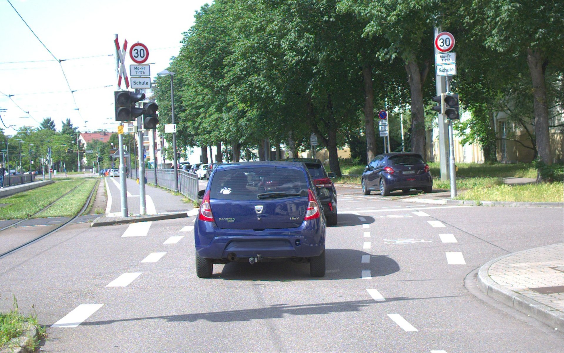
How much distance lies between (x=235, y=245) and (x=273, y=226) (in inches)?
21.1

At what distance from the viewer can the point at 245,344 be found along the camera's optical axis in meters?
8.52

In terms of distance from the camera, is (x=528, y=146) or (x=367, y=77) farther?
(x=528, y=146)

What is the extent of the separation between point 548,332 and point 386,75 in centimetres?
4420

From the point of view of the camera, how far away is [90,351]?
8.33m

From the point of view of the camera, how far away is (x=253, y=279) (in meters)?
12.9

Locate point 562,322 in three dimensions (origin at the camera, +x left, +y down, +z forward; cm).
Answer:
(-257, 135, 915)

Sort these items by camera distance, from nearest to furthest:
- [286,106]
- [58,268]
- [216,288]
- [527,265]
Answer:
[216,288] → [527,265] → [58,268] → [286,106]

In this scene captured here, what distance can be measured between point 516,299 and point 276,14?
33063 mm

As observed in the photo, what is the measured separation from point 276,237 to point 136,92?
520 inches

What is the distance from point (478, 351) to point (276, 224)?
188 inches

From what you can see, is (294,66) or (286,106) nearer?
(294,66)

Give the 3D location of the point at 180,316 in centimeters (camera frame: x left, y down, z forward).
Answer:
(101, 144, 1023)

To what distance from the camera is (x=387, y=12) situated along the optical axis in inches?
1142

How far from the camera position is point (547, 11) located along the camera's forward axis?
27.0 meters

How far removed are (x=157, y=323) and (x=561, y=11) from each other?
20.2m

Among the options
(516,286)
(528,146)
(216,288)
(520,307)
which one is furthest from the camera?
(528,146)

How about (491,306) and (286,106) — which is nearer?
(491,306)

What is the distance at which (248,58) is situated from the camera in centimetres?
4842

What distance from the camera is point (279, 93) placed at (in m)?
50.2

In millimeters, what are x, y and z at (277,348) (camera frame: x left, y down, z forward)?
(20, 1449, 8375)

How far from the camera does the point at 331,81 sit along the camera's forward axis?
1915 inches

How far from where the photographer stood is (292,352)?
26.8ft
